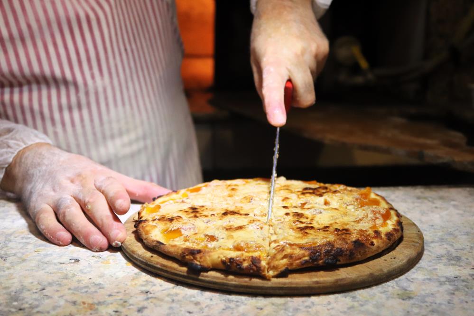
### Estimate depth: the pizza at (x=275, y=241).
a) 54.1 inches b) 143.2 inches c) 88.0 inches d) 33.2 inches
d)

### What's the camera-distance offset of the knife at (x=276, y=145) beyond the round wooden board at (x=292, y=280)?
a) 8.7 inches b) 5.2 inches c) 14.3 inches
a)

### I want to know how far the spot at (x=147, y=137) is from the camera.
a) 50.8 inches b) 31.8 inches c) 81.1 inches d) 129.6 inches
a)

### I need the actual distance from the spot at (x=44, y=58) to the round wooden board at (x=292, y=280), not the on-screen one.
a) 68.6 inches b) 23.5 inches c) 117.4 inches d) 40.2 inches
b)

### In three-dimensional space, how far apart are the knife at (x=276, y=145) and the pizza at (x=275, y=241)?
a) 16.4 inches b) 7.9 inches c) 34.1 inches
b)

